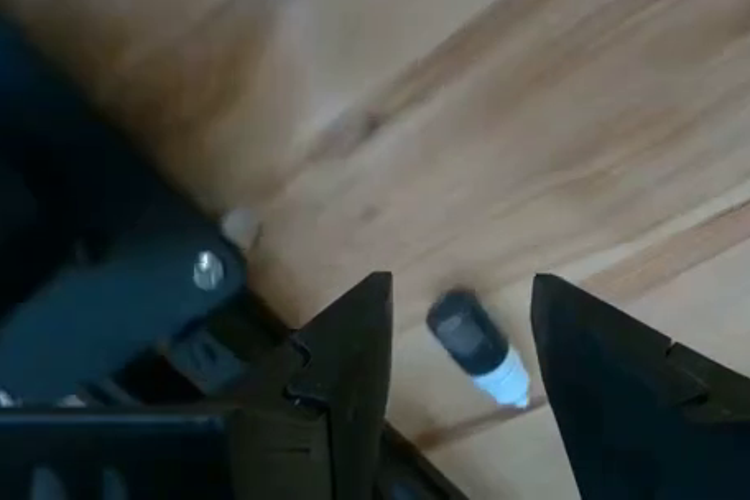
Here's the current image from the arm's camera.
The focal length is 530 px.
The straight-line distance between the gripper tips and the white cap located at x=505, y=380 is 4 inches.
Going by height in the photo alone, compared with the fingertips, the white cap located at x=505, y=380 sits lower.
